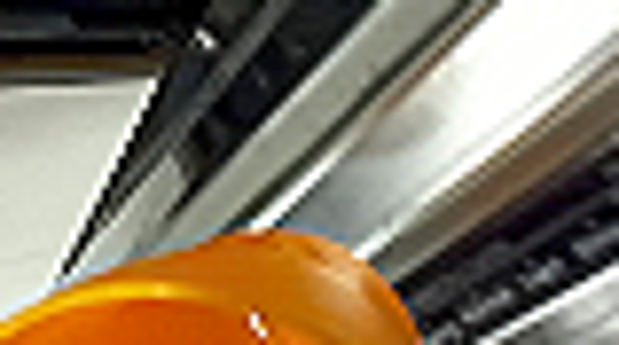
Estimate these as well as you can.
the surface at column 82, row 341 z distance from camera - 13.0 cm
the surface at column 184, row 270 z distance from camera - 11.3 cm
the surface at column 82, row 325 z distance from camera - 12.6 cm
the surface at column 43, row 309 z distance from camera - 11.3 cm
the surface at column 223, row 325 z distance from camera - 15.3 cm
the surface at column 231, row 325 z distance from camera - 15.1 cm
